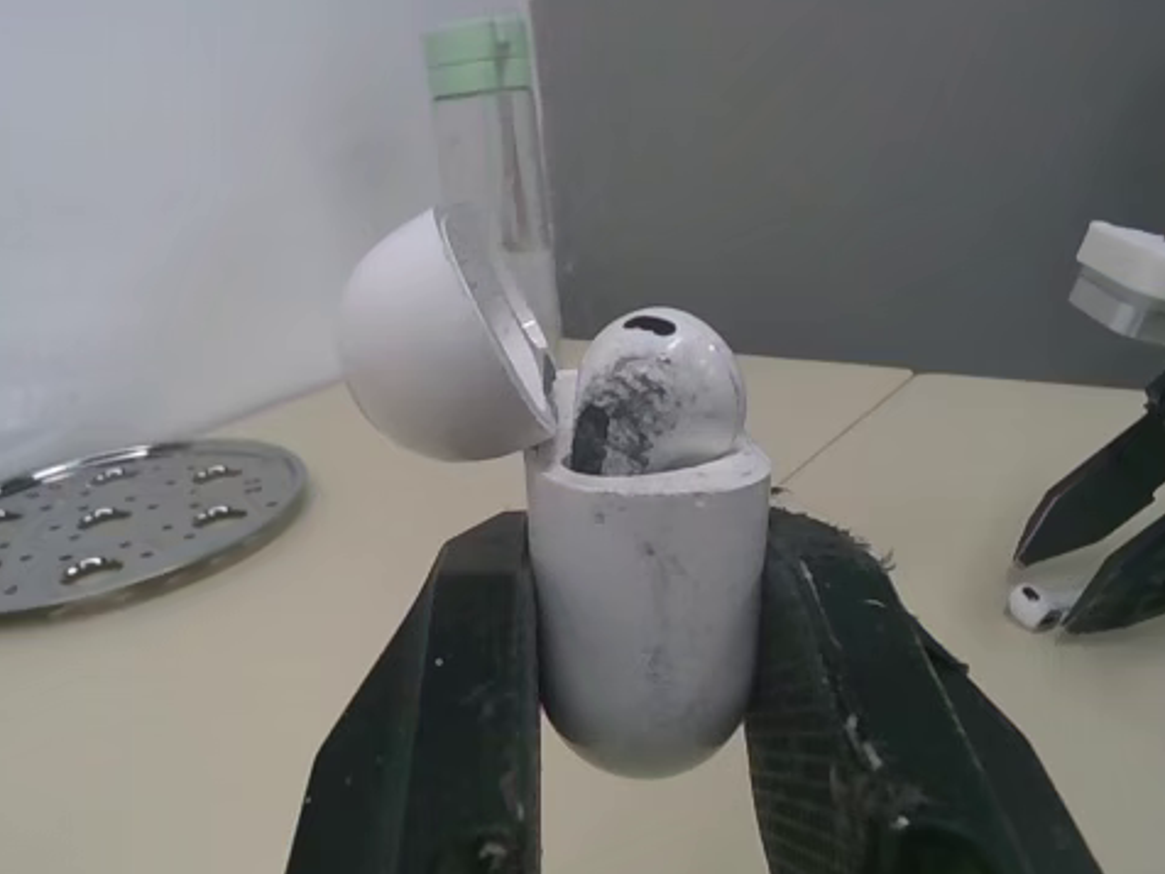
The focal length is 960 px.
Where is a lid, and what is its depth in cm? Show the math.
Position in the image: (483, 55)
Edges: (426, 62), (530, 50)
Size in the image = √((530 − 426)² + (62 − 50)²) = 105 px
Physical size ≈ 7.3 cm
Depth = focal length × physical size ÷ size in the image = 960 × 7.3 ÷ 105 = 66.7 cm
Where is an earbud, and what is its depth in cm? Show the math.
Position in the image: (662, 390)
Edges: (576, 392), (742, 392)
Size in the image = 742 − 576 = 166 px
Physical size ≈ 1.4 cm
Depth = focal length × physical size ÷ size in the image = 960 × 1.4 ÷ 166 = 8.1 cm
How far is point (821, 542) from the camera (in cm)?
8.2
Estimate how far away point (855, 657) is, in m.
0.068
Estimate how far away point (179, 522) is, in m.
0.502
